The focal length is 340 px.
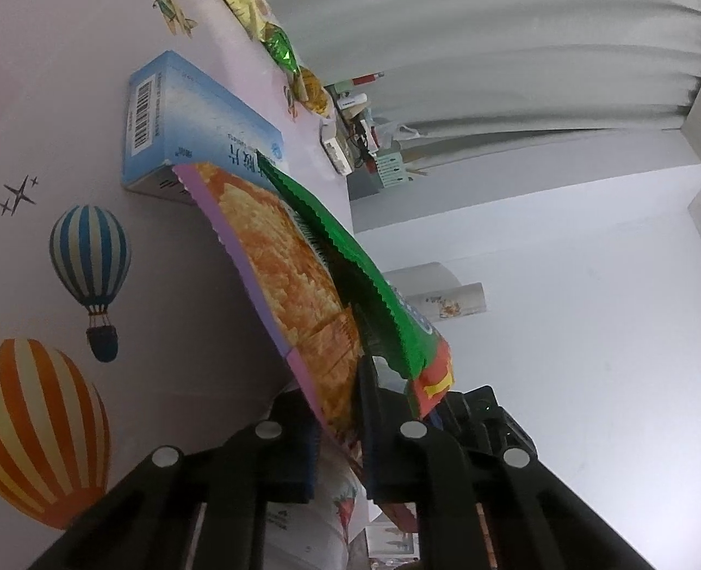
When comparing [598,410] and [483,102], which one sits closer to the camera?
[483,102]

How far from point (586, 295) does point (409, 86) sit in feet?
5.09

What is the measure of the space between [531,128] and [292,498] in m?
1.85

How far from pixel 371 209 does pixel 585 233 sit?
1416 millimetres

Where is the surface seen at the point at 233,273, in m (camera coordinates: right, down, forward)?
(-0.078, -0.008, 0.214)

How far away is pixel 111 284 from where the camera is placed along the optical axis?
0.12 meters

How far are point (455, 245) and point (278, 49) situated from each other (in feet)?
5.42

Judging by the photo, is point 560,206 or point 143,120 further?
point 560,206

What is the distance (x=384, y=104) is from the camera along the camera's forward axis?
4.309ft

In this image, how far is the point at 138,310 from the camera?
131 mm

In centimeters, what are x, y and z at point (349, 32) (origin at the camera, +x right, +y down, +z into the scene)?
(0.4, -80.5, 84.5)

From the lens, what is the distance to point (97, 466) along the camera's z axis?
0.283ft

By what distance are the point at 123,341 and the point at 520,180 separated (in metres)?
1.70

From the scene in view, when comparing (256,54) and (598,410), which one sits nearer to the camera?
(256,54)

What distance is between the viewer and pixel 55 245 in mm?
92

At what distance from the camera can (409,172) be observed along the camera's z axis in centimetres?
151.0

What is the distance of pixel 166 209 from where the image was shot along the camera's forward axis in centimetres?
16.0

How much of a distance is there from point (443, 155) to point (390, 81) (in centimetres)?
54.4

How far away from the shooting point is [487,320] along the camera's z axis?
1826 mm

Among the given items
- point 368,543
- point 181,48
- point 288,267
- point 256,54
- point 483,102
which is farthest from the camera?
point 368,543

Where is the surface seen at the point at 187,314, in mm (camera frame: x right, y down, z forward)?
(-87, 16, 164)

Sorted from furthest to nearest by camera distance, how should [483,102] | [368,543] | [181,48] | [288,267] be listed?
[368,543]
[483,102]
[181,48]
[288,267]

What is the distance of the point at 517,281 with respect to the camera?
1.83 metres
